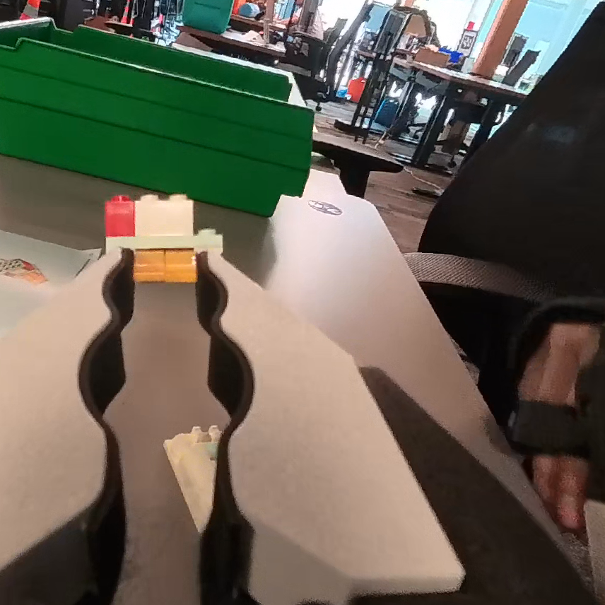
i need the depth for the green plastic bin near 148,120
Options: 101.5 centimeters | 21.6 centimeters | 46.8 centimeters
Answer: 46.8 centimeters
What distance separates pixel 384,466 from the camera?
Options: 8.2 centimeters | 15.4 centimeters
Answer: 8.2 centimeters
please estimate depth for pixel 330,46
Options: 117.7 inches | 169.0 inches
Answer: 169.0 inches
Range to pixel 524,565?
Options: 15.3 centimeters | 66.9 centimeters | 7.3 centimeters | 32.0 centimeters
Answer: 7.3 centimeters
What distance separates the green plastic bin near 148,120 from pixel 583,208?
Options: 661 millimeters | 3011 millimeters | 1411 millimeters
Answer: 661 millimeters
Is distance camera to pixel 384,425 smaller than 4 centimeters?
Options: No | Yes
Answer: No
